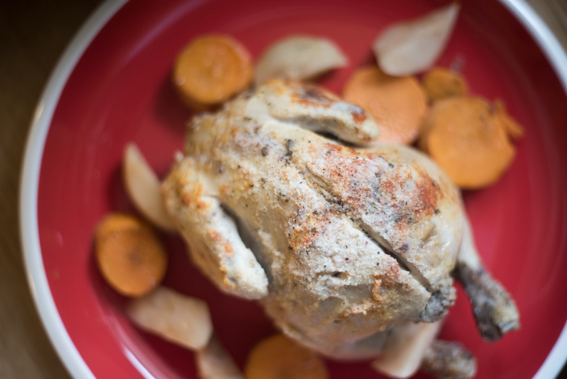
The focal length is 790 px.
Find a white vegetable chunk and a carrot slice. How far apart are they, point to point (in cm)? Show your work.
White vegetable chunk: pixel (144, 187), depth ≈ 35.3 cm
Carrot slice: pixel (467, 140), depth ≈ 35.3 cm
Offset across the image ≈ 14.6 cm
Depth offset = 35.3 - 35.3 = 0.0 cm
Straight-line distance = √(offset across the image² + depth offset²) = √(14.6² + 0.0²) = 14.6 cm
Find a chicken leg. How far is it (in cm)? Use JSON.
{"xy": [485, 292], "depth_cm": 32.2}
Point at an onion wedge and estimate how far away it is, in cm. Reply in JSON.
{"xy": [299, 59], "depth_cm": 35.7}
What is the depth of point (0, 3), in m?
0.360
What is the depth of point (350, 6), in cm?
36.9
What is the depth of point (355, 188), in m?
0.294
